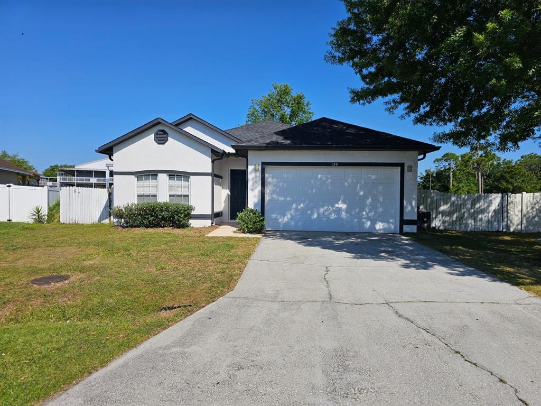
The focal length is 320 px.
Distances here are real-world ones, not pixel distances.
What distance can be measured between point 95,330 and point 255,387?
2.24 meters

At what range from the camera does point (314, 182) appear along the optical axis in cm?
1251

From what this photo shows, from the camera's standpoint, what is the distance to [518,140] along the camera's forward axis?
8391mm

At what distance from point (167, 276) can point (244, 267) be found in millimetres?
1579

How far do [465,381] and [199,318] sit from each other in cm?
298

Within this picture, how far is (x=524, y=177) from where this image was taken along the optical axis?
28.2 metres

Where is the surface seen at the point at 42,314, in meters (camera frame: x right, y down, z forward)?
(-3.09, 1.51, 4.35)

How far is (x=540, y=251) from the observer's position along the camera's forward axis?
9.09 m

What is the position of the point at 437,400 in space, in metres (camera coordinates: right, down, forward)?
(1.33, 1.58, 2.56)

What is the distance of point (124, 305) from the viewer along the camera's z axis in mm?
4660

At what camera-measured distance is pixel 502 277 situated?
20.6 ft

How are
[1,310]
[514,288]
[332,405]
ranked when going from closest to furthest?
1. [332,405]
2. [1,310]
3. [514,288]

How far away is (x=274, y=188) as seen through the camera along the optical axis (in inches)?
499

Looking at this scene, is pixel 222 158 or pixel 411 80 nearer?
pixel 411 80

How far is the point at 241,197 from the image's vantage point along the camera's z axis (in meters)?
16.0

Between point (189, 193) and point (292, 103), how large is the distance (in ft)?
92.4

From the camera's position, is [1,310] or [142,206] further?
[142,206]

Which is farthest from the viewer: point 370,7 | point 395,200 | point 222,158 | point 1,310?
point 222,158

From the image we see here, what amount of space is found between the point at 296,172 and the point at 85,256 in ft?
25.3

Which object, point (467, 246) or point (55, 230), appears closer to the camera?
point (467, 246)

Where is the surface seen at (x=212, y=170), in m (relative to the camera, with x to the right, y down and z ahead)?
(-2.53, -1.41, 13.93)

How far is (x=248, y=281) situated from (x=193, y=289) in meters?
1.03

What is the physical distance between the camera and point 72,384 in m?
2.75
